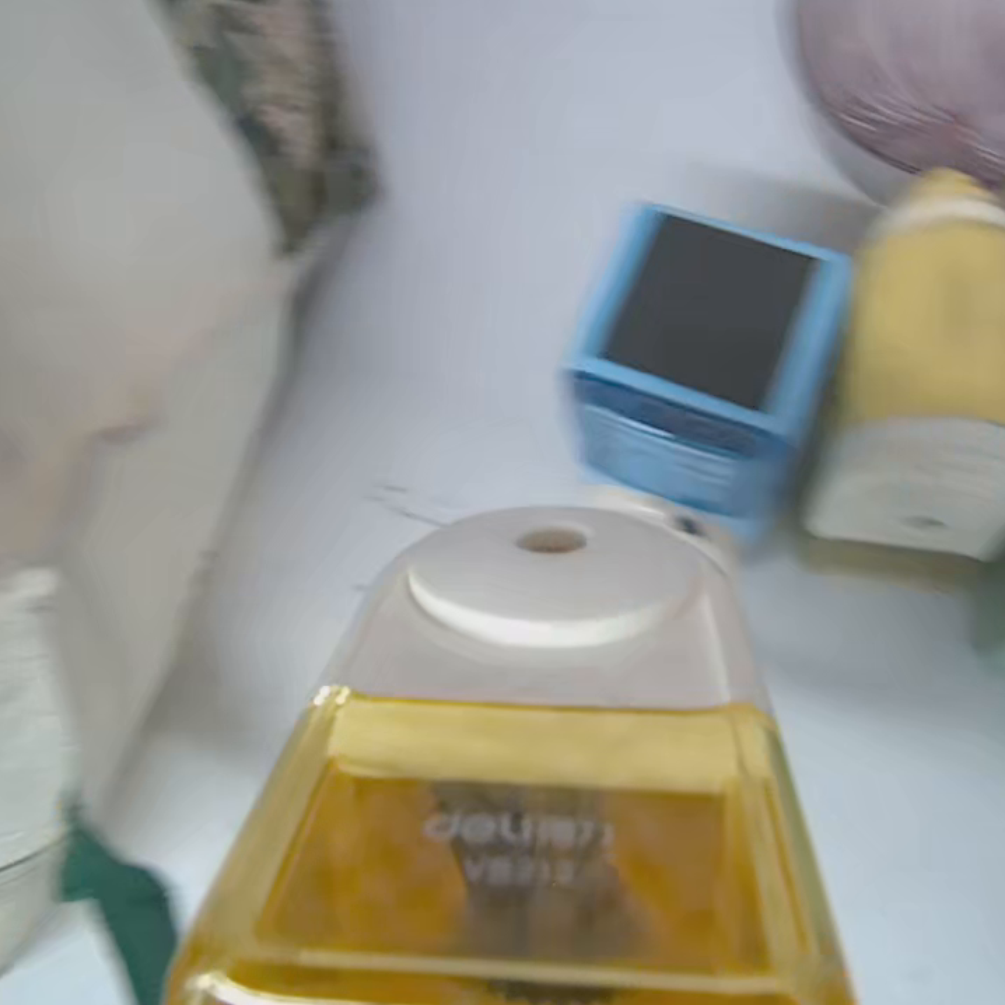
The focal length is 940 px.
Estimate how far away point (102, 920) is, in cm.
27.4
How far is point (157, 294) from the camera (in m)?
0.240
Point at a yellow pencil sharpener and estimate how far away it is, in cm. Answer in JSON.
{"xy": [522, 892], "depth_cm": 6.7}
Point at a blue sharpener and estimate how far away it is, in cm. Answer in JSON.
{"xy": [708, 353], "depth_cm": 22.1}
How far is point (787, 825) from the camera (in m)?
0.073
